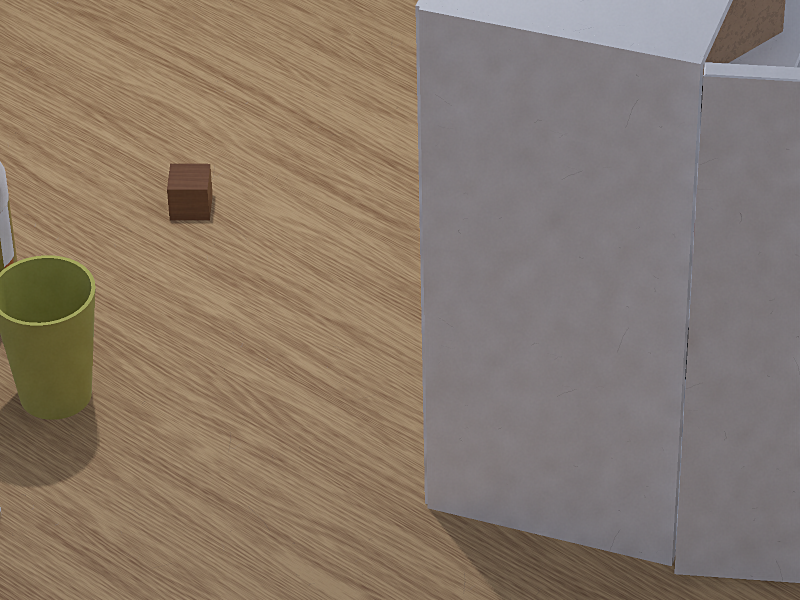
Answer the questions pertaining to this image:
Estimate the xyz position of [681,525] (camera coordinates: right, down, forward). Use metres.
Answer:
(0.199, 0.159, 2.195)

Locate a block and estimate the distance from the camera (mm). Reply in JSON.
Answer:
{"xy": [189, 192], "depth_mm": 2516}

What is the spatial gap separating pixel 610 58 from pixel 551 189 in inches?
4.83

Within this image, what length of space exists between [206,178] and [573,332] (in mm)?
503

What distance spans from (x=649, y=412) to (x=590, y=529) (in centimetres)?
13.5

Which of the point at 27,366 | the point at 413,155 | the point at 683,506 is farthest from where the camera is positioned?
the point at 413,155

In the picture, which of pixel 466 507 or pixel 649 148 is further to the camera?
pixel 466 507

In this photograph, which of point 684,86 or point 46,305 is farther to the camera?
point 46,305

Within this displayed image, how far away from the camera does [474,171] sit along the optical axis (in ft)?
6.748

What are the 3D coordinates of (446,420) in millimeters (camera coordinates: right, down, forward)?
(33, 86, 2219)

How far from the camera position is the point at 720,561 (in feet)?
7.265

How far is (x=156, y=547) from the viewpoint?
2262mm

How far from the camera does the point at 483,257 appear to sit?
2.104 meters

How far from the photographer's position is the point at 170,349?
95.29 inches

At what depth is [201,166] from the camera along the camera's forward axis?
8.318ft

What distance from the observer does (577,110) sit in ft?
6.539

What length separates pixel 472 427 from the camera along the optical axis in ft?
7.267

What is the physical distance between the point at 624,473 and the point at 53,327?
437 mm
